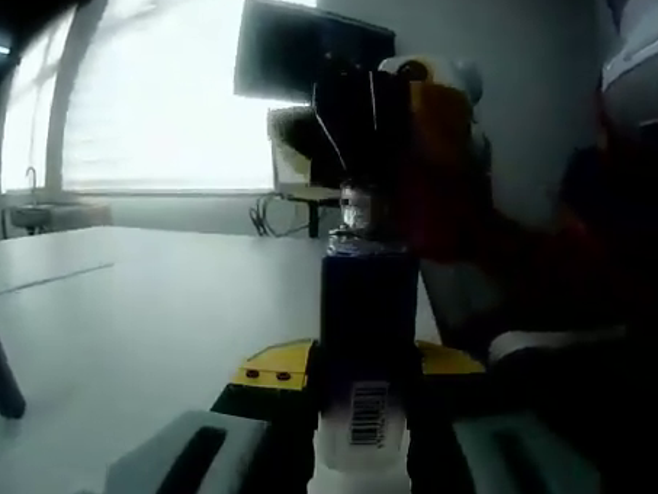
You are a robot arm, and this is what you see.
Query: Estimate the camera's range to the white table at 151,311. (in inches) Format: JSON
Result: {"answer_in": 12.8}
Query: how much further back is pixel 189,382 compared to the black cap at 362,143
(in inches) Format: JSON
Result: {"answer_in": 4.7}
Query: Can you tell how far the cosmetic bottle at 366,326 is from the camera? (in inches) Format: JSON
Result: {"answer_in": 3.8}
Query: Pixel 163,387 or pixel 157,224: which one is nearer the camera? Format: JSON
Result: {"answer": "pixel 163,387"}
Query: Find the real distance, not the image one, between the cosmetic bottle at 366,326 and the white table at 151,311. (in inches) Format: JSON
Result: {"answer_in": 12.9}
